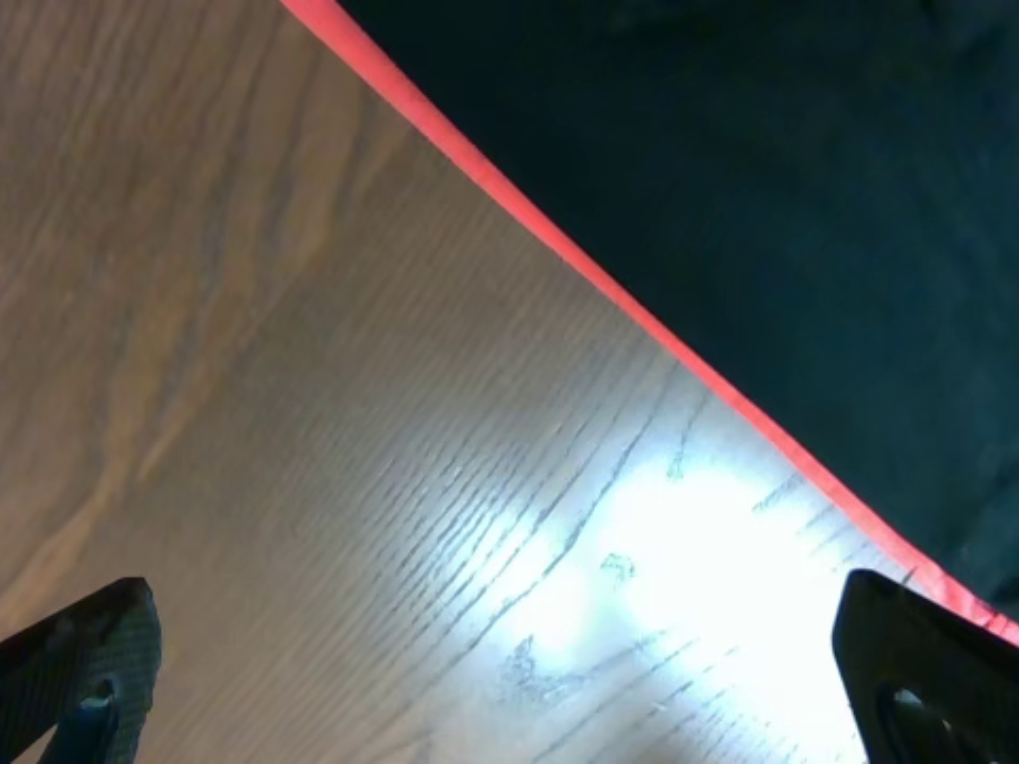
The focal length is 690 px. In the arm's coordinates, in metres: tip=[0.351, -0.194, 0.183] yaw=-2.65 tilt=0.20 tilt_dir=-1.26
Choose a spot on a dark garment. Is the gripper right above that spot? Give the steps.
Dark garment: at (862, 179)
Where the gripper would land: (476, 357)
Offset right in the image ≈ 0.147 m
Offset up in the image ≈ 0.071 m
Image right, in the arm's axes = (cos(yaw), sin(yaw)) = (cos(-2.65), sin(-2.65)) = (-0.882, -0.472)
Image up, in the arm's axes = (-sin(yaw), cos(yaw)) = (0.472, -0.882)
Move = offset right × image right + offset up × image up = 0.147 × (-0.882, -0.472) + 0.071 × (0.472, -0.882) = (-0.096, -0.132) m
New position = tip + move = (0.351, -0.194) + (-0.096, -0.132) = (0.255, -0.326) m
Length of the move = √((-0.096)² + (-0.132)²) = 0.163 m
Lined up (within 0.02 m)? 0.163 ≥ 0.02, so no
